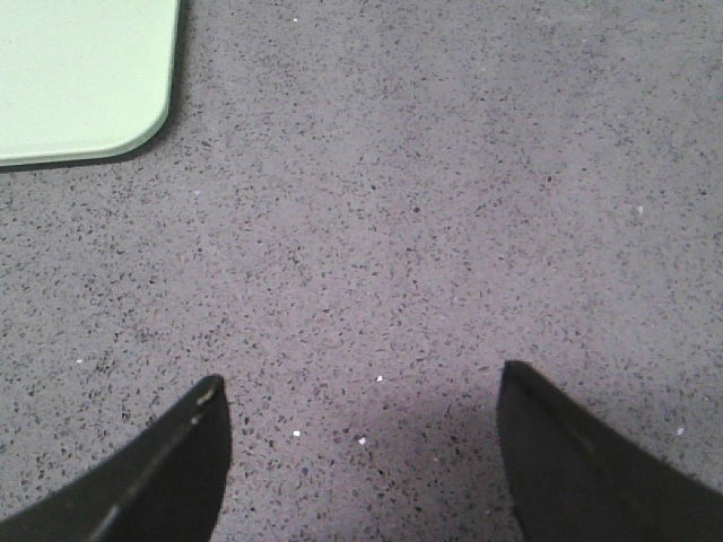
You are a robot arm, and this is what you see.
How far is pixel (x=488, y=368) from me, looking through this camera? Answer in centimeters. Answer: about 24.6 cm
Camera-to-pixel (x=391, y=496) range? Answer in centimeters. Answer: about 22.2 cm
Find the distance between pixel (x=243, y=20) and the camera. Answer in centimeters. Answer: about 36.5 cm
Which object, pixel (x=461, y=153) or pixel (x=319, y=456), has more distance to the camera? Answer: pixel (x=461, y=153)
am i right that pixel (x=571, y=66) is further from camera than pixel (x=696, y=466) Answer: yes
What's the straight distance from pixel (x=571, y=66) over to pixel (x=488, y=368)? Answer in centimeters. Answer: about 19.9 cm
